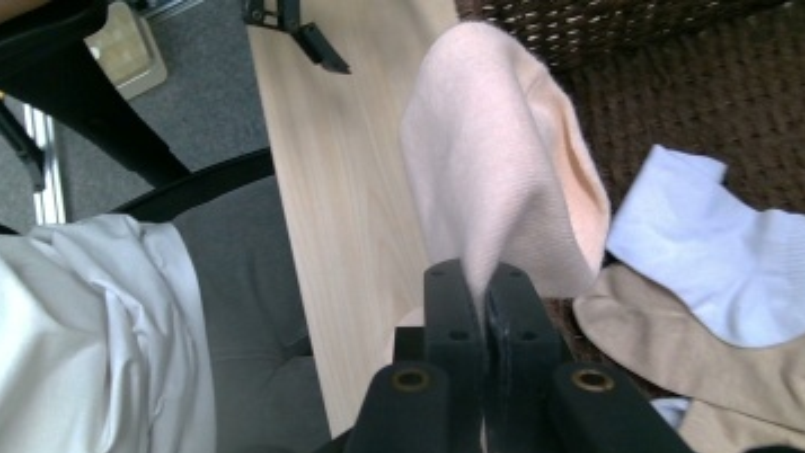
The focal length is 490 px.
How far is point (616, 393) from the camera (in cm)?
6.7
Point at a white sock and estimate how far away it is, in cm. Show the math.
Position in the image: (767, 276)
Edge pixels: (729, 340), (800, 217)
Size in pixels = √((800 − 729)² + (340 − 217)²) = 142 px
Actual size ≈ 8.5 cm
Distance from the camera = focal length × actual size ÷ size in pixels = 490 × 8.5 ÷ 142 = 29.3 cm
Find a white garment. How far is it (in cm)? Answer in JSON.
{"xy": [84, 424], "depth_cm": 34.0}
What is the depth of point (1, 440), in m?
0.307
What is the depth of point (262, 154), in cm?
60.1
